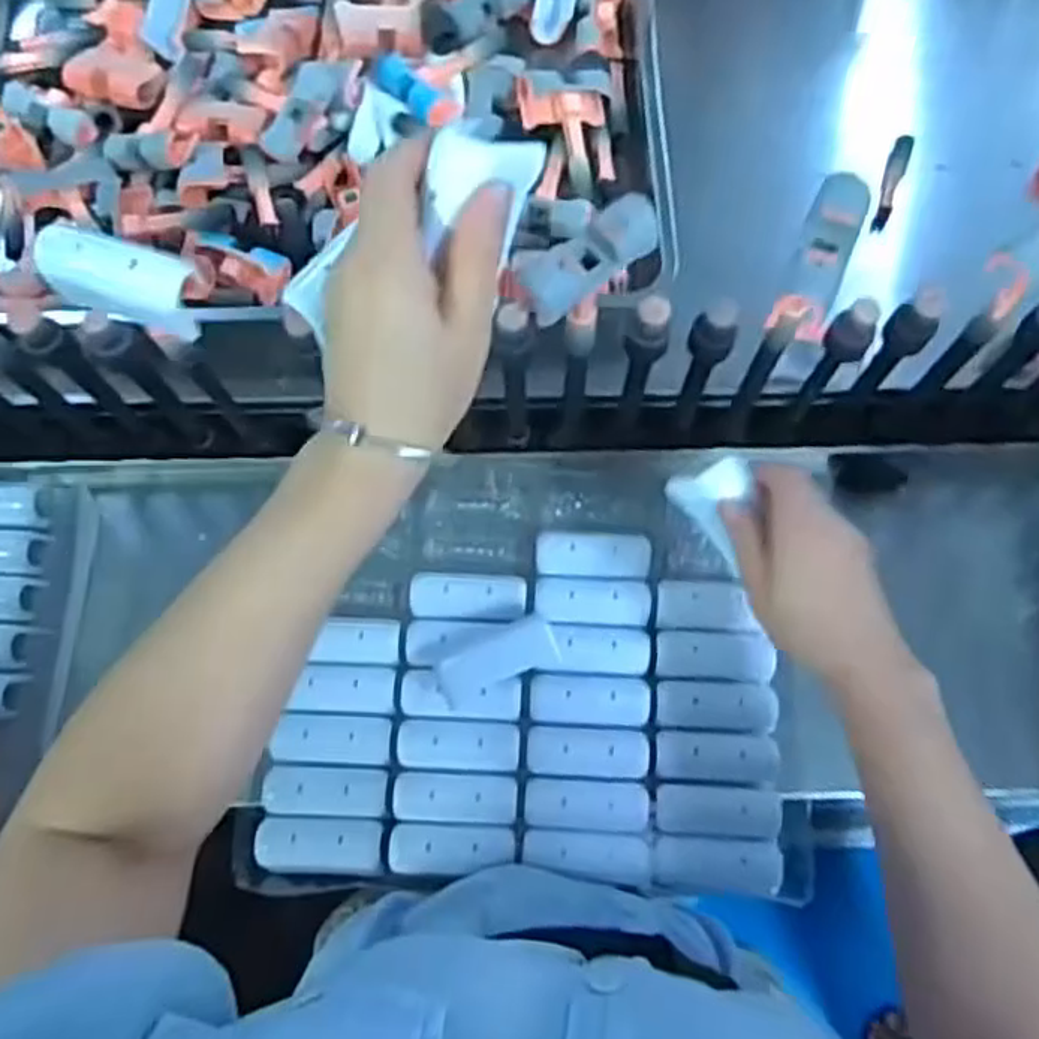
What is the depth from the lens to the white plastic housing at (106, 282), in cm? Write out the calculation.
Edges: (32, 263), (193, 314)
True size across the line of sight ≈ 8.0 cm
Size in pixels = sqrt((193 - 32)^2 + (314 - 263)^2) = 169 px
Focal length ≈ 940 px
Depth = focal length * true size / size in pixels = 940 * 8.0 / 169 = 44.5 cm
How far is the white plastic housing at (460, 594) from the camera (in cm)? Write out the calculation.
Edges: (408, 595), (526, 598)
True size across the line of sight ≈ 7.7 cm
Size in pixels = sqrt((526 - 408)^2 + (598 - 595)^2) = 118 px
Depth = focal length * true size / size in pixels = 940 * 7.7 / 118 = 61.3 cm
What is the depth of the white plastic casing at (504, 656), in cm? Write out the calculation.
Edges: (437, 685), (553, 633)
True size across the line of sight ≈ 7.9 cm
Size in pixels = sqrt((553 - 437)^2 + (685 - 633)^2) = 127 px
Depth = focal length * true size / size in pixels = 940 * 7.9 / 127 = 58.5 cm
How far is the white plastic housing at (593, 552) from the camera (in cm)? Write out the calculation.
Edges: (535, 553), (651, 557)
True size across the line of sight ≈ 7.7 cm
Size in pixels = sqrt((651 - 535)^2 + (557 - 553)^2) = 116 px
Depth = focal length * true size / size in pixels = 940 * 7.7 / 116 = 62.4 cm
